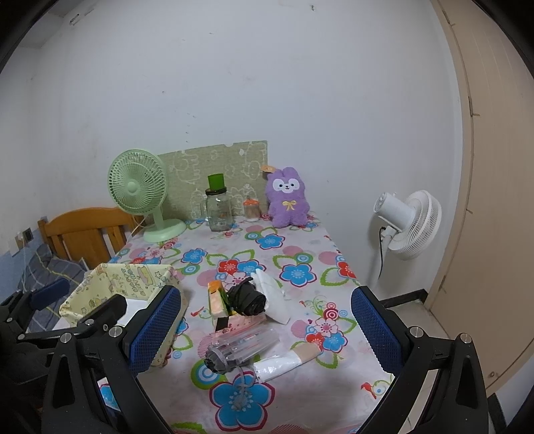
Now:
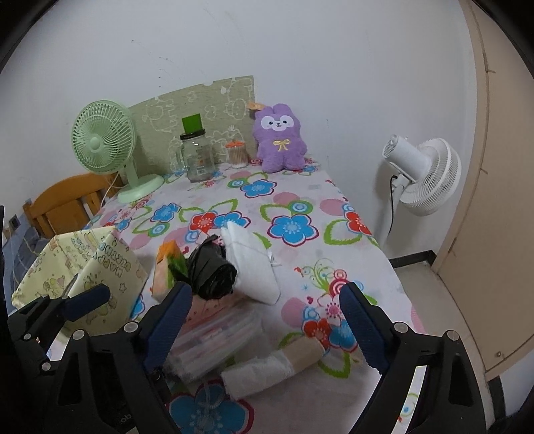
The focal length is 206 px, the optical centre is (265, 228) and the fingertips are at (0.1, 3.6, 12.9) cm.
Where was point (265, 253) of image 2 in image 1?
[280, 291]
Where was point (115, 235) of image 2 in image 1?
[171, 272]
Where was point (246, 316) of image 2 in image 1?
[269, 329]
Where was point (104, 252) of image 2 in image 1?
[165, 283]
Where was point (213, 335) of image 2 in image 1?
[250, 338]
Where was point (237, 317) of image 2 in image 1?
[263, 329]
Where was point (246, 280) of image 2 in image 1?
[270, 306]
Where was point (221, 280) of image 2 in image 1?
[258, 304]
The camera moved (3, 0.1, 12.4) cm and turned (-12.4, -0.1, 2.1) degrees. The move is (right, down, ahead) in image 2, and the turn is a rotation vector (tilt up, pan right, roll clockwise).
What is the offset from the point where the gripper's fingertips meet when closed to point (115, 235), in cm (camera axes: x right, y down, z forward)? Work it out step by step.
Same point in image 1: (171, 272)
Lens distortion: too large to triangulate
Estimated depth ≈ 21.2 cm
Right of the camera ≈ -19.0 cm
Down from the camera ≈ 0.8 cm
Offset = (right, down, depth) − fingertips = (-19.0, 0.8, 21.2) − (0.1, 3.6, 12.9) = (-19.1, -2.8, 8.3) cm
Is that point where the fingertips would close? no
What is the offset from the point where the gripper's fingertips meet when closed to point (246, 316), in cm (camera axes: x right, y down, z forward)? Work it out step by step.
Same point in image 1: (269, 329)
Lens distortion: too large to triangulate
Estimated depth ≈ 19.5 cm
Right of the camera ≈ -1.9 cm
Down from the camera ≈ 8.9 cm
Offset = (right, down, depth) − fingertips = (-1.9, 8.9, 19.5) − (0.1, 3.6, 12.9) = (-2.0, 5.3, 6.6) cm
Is that point where the fingertips would close? no
